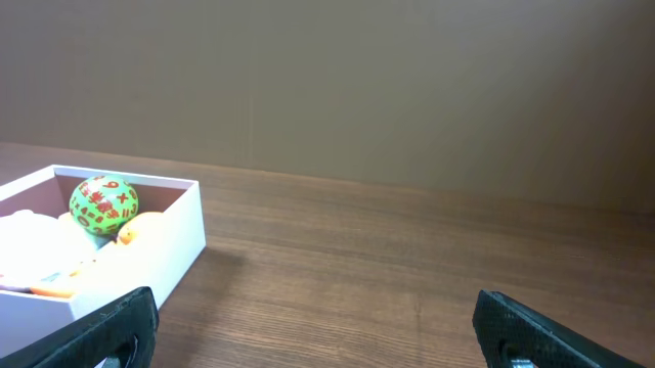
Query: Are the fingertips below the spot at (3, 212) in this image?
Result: yes
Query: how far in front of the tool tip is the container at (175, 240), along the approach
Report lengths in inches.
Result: 8.5 inches
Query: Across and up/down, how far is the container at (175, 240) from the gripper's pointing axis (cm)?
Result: 15.6 centimetres left, 12.7 centimetres down
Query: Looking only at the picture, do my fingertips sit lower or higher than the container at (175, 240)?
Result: lower
